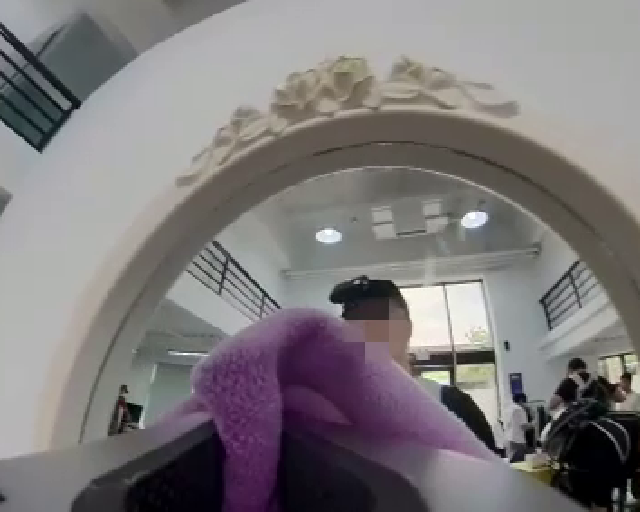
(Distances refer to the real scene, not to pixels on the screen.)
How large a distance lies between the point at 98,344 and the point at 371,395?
250 millimetres

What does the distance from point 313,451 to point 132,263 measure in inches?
9.33

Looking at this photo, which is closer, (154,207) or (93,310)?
(93,310)

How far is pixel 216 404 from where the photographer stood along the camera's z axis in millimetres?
71

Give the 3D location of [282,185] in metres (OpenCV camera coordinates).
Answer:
(-0.037, -0.075, 0.285)

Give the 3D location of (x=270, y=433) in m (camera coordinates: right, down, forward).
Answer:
(-0.013, 0.054, 0.073)

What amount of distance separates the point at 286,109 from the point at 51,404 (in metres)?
0.356

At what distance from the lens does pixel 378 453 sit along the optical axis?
0.223 feet

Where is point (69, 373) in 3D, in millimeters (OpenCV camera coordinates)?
(-219, 105, 166)

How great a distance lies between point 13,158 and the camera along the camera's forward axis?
1.208 meters

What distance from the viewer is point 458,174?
234 millimetres

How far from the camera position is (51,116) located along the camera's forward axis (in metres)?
1.615

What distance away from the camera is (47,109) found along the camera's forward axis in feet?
5.200

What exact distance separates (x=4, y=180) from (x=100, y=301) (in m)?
2.294

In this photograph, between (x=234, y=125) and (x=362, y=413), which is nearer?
(x=362, y=413)

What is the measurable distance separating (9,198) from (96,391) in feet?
7.592

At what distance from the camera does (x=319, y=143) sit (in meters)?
0.255

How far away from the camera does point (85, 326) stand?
18.8cm

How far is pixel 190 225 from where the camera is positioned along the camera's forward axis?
0.254 m

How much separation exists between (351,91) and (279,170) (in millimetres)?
101
